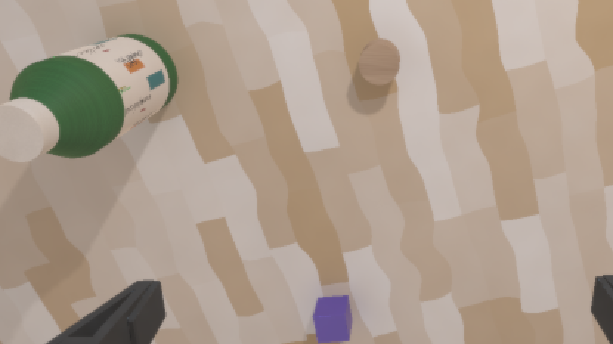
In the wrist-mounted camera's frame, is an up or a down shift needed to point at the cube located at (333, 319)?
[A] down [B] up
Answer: A
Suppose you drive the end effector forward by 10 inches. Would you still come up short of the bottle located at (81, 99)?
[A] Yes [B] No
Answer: B
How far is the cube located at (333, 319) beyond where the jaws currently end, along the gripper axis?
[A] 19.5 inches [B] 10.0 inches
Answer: B
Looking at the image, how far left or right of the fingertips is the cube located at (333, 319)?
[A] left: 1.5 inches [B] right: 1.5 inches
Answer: A
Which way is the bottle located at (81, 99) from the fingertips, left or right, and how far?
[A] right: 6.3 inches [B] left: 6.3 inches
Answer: B
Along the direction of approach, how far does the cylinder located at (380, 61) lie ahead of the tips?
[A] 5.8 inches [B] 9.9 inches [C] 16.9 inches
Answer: B
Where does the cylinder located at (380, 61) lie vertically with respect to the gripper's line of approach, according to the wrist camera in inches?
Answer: Up: 0.3 inches.
